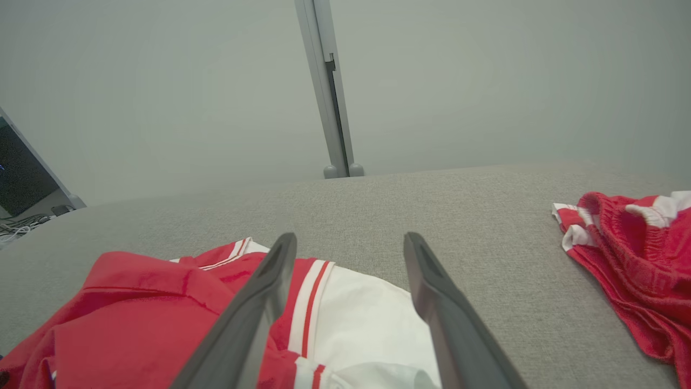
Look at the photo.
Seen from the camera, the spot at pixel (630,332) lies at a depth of 0.163 m.
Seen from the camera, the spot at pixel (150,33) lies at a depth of 0.610 m.
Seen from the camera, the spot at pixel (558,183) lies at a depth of 0.316 m.
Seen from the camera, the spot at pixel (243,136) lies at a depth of 0.743 m.
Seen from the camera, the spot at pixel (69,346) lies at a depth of 0.144 m.
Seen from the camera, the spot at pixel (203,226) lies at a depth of 0.350 m.
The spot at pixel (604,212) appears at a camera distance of 0.198 m.
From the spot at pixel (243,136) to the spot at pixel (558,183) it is 0.710 m.
